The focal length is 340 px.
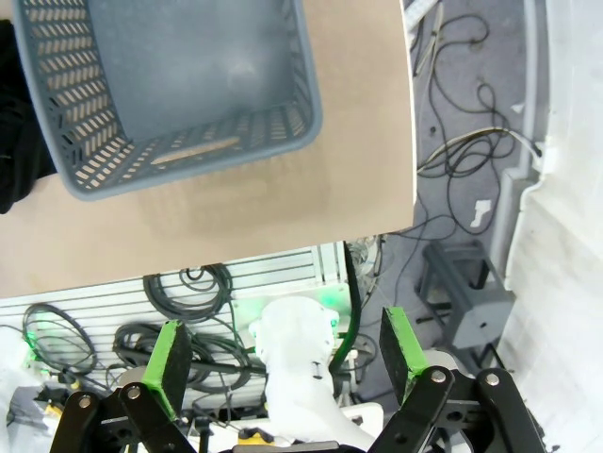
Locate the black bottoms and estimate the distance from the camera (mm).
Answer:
(19, 142), 290 mm

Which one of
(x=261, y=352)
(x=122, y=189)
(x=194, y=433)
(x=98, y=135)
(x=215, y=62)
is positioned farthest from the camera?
(x=194, y=433)

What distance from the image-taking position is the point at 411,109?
352 millimetres

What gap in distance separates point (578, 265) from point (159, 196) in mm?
1453

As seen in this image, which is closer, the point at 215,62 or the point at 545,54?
the point at 215,62

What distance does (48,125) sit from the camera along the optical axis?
0.213m

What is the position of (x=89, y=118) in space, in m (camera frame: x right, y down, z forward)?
(-0.206, -0.114, 0.274)

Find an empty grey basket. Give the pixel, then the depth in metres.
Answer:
(180, 84), 0.319 metres

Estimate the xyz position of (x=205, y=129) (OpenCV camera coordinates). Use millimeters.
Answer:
(-97, -107, 326)

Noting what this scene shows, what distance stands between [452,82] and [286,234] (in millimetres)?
1115

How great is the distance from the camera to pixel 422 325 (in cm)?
185.5

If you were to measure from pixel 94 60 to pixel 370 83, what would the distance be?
0.296m

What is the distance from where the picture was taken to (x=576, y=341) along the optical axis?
3.466 ft

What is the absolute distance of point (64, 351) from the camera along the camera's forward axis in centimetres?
73.6

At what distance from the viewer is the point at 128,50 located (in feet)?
0.954

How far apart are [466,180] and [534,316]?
74.1 cm

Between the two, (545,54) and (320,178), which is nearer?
(320,178)

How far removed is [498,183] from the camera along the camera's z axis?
139.7cm

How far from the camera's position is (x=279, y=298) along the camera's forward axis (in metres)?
0.668
